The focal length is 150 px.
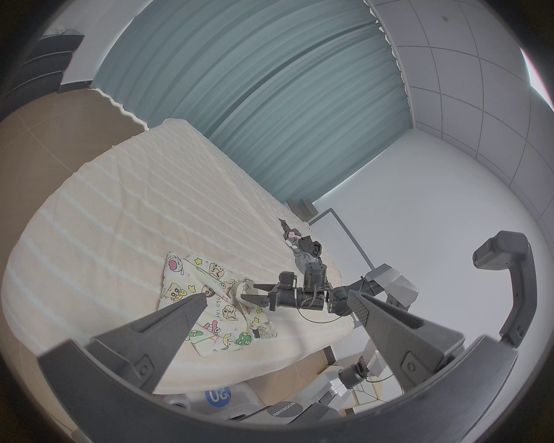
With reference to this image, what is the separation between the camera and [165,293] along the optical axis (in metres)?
0.261

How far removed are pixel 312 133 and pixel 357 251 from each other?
148.1 cm

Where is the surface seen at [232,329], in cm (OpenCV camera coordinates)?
(-11.4, 27.7, 32.3)

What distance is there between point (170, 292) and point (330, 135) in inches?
80.92

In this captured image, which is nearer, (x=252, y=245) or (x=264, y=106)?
(x=252, y=245)

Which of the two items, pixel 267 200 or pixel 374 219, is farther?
pixel 374 219

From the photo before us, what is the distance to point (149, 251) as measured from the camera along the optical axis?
11.80 inches

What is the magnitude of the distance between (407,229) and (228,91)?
2.347 metres

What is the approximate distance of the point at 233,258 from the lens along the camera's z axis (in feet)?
1.831

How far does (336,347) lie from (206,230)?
66.68 inches

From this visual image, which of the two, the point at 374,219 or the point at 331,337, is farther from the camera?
the point at 374,219

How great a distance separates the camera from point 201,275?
0.365m

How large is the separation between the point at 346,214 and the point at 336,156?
813 millimetres

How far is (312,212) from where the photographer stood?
2244 millimetres

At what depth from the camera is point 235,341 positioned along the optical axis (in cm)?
32.1

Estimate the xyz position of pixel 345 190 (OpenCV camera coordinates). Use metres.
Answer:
(1.033, -0.474, 2.115)

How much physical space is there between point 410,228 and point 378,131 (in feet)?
4.755

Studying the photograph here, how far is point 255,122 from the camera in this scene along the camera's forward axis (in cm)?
137.1

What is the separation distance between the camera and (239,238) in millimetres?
672

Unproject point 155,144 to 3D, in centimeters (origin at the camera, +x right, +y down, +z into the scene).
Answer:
(-57.8, -37.0, 54.0)

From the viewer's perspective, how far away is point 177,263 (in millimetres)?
317

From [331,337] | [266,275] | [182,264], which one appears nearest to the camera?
[182,264]

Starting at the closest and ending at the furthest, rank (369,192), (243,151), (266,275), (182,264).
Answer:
(182,264) → (266,275) → (243,151) → (369,192)
